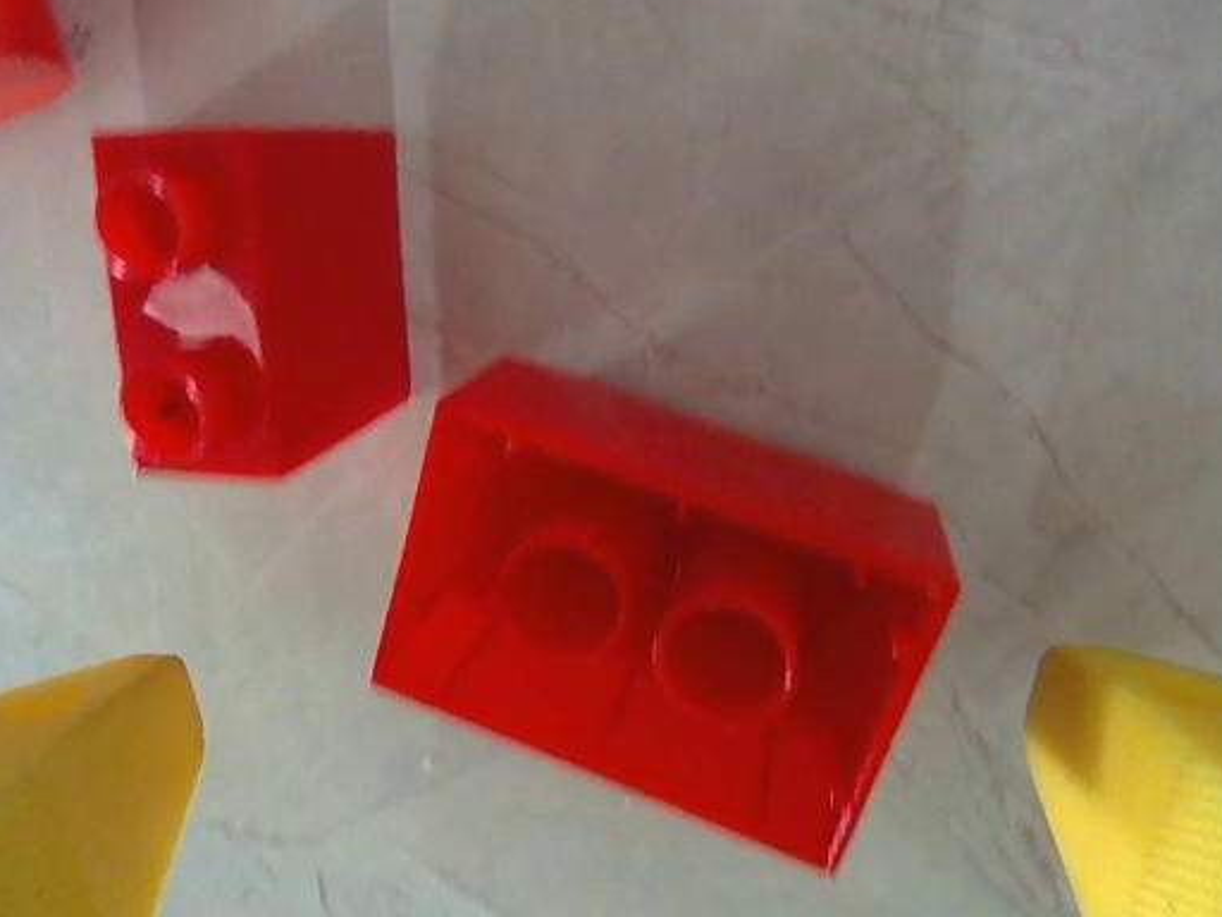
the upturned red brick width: 47 mm.
